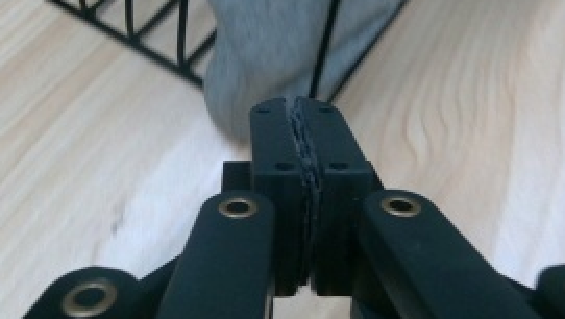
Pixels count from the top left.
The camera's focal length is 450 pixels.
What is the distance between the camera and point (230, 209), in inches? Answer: 3.1 in, roughly.
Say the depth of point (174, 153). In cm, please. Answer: Close to 17.9 cm.
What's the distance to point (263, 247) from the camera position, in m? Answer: 0.067 m or so.
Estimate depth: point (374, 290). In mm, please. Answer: About 79 mm.
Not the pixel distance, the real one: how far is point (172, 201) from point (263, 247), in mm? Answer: My estimate is 111 mm.
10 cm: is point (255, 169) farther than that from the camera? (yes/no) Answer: No
